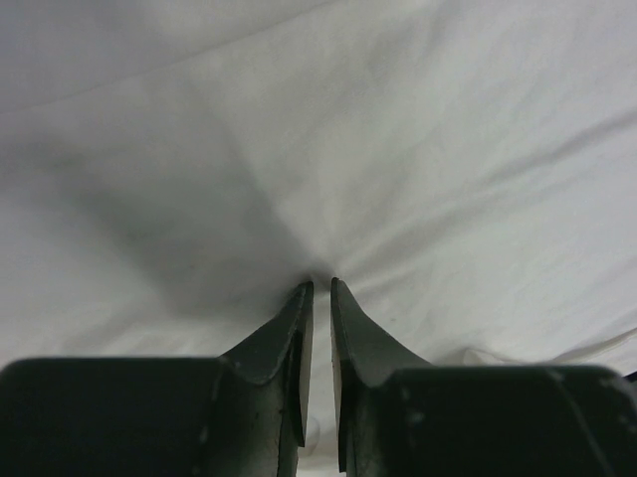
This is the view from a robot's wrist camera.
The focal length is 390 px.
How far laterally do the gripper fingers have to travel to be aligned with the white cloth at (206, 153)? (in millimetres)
left 30
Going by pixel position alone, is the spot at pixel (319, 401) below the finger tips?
yes
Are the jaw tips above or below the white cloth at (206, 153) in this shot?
below
